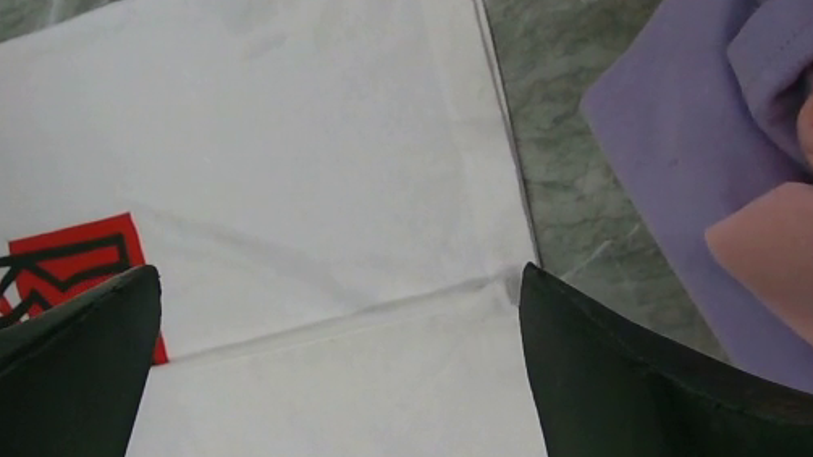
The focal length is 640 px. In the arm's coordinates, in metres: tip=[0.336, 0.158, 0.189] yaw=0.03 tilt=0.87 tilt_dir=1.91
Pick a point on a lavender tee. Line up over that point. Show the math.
Lavender tee: pixel (669, 96)
Where the gripper would land: (472, 222)
Gap right in the picture ≈ 0.081 m
Gap up in the picture ≈ 0.051 m
Picture right, in the arm's axes = (cos(yaw), sin(yaw)) = (cos(0.03), sin(0.03)) = (1.000, 0.030)
Picture up, in the arm's axes = (-sin(yaw), cos(yaw)) = (-0.030, 1.000)
Move = gap right × picture right + gap up × picture up = 0.081 × (1.000, 0.030) + 0.051 × (-0.030, 1.000) = (0.079, 0.053) m
Goal = tip + move = (0.336, 0.158) + (0.079, 0.053) = (0.415, 0.211) m
Length of the move = √(0.079² + 0.053²) = 0.095 m
Lined up before moving (within 0.02 m)? 0.095 ≥ 0.02, so no
